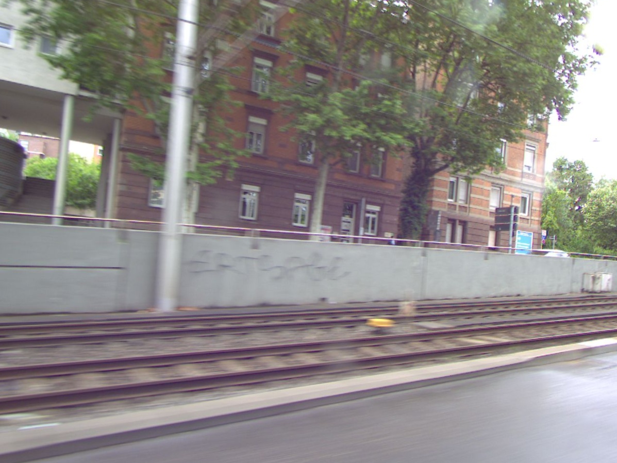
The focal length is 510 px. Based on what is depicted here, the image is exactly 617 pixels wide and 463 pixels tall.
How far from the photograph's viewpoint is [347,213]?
110 feet

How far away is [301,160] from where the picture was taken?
31.4 meters

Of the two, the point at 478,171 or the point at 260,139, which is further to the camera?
the point at 478,171

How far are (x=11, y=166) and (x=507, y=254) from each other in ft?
85.5

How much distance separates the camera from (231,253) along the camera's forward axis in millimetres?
13166

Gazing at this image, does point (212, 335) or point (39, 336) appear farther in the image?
point (212, 335)

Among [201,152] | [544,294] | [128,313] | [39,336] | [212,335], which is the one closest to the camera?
[39,336]

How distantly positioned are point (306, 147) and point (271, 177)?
16.2 ft

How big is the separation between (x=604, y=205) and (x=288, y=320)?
6273 cm

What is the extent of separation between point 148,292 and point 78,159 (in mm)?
35984

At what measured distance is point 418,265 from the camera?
56.3 feet

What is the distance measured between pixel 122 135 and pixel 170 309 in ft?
58.3

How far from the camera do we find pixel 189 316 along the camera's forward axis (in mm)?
10606

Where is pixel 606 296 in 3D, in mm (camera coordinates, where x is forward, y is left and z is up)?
(18213, -10618, -2229)

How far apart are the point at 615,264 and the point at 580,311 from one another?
605 inches

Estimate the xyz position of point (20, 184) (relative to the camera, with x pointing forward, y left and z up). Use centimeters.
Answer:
(3089, 1763, 276)

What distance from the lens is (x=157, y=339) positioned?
329 inches

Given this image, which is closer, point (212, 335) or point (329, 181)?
point (212, 335)

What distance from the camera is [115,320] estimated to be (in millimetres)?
9806

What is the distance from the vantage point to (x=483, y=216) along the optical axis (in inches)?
1525

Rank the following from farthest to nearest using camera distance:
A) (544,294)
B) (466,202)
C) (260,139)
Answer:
(466,202), (260,139), (544,294)

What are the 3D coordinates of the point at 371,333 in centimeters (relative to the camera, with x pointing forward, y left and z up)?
(934, -117, -180)

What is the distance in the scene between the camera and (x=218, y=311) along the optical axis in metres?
11.7
